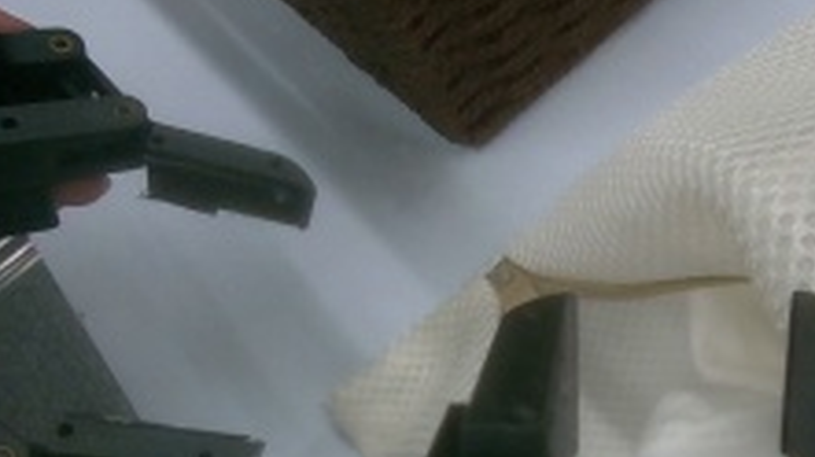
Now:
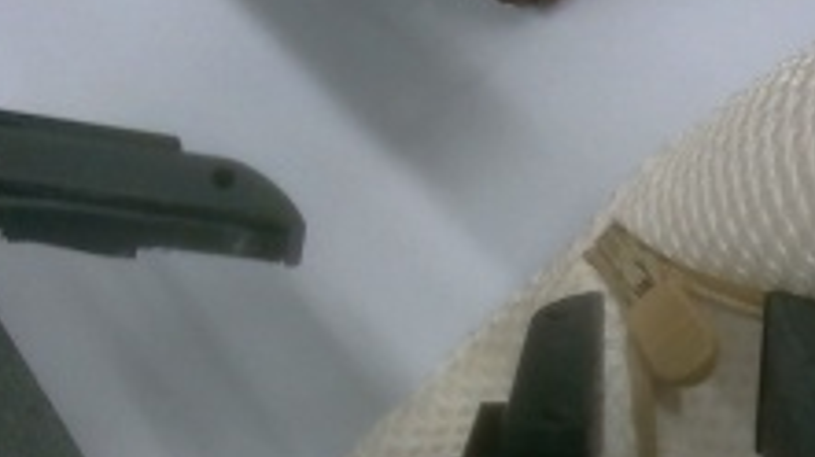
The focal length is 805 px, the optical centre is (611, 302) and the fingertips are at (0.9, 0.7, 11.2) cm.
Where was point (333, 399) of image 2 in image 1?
[313, 359]
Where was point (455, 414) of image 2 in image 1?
[404, 368]
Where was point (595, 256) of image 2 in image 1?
[494, 277]
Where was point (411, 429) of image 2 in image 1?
[374, 376]
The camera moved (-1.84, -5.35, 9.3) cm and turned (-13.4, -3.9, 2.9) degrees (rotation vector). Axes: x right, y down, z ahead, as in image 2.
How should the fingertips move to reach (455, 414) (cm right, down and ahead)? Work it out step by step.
Same point in image 1: (404, 368)
Lens distortion: small
Without the rotation = (404, 368) rotated by (13.4, 3.9, -2.9) degrees = (459, 188)
Disparity in y = 188 - 414 = -226 px
Pixels from centre = 188 - 302 = -114 px
Depth = (focal length * move down - pixels from centre * move ahead) / disparity = (805 * (-5.35) - (-114) * 9.3) / (-226) = (-4306.75 - (-1060.2)) / (-226) = -3246.55 / (-226) = 14.4 cm
Right of the camera = (x - centre x) * depth / focal length = (455 - 611) * 14.4 / 805 = -2.8 cm
Down from the camera = (y - centre y) * depth / focal length = (414 - 302) * 14.4 / 805 = 2.0 cm
Offset = (right, down, depth) - fingertips = (-2.8, 2.0, 14.4) - (0.9, 0.7, 11.2) = (-3.7, 1.3, 3.2) cm
Would the fingertips close on that exact spot? no
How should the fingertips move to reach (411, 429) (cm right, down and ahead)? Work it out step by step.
Same point in image 1: (374, 376)
Lens distortion: small
Without the rotation = (374, 376) rotated by (13.4, 3.9, -2.9) degrees = (431, 198)
Disparity in y = 198 - 429 = -231 px
Pixels from centre = 198 - 302 = -104 px
Depth = (focal length * move down - pixels from centre * move ahead) / disparity = (805 * (-5.35) - (-104) * 9.3) / (-231) = (-4306.75 - (-967.2)) / (-231) = -3339.55 / (-231) = 14.5 cm
Right of the camera = (x - centre x) * depth / focal length = (411 - 611) * 14.5 / 805 = -3.6 cm
Down from the camera = (y - centre y) * depth / focal length = (429 - 302) * 14.5 / 805 = 2.3 cm
Offset = (right, down, depth) - fingertips = (-3.6, 2.3, 14.5) - (0.9, 0.7, 11.2) = (-4.5, 1.6, 3.3) cm
Would the fingertips close on that exact spot? no
